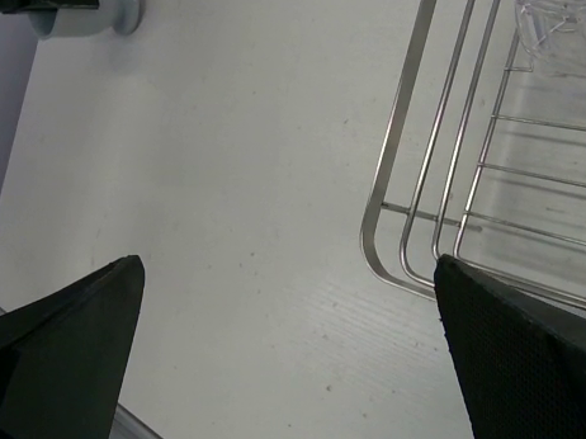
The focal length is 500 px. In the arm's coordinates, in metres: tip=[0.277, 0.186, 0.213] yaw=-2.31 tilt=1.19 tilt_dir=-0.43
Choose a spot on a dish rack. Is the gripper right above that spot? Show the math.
Dish rack: at (549, 175)
Where the gripper would land: (484, 276)
Gap right in the picture ≈ 0.043 m
Gap up in the picture ≈ 0.057 m
Picture right, in the arm's axes = (cos(yaw), sin(yaw)) = (cos(-2.31), sin(-2.31)) = (-0.674, -0.739)
Picture up, in the arm's axes = (-sin(yaw), cos(yaw)) = (0.739, -0.674)
Move = gap right × picture right + gap up × picture up = 0.043 × (-0.674, -0.739) + 0.057 × (0.739, -0.674) = (0.013, -0.070) m
Target = tip + move = (0.277, 0.186) + (0.013, -0.070) = (0.290, 0.116) m
Distance to move = √(0.013² + (-0.070)²) = 0.071 m
Lined up (within 0.02 m)? 0.071 ≥ 0.02, so no
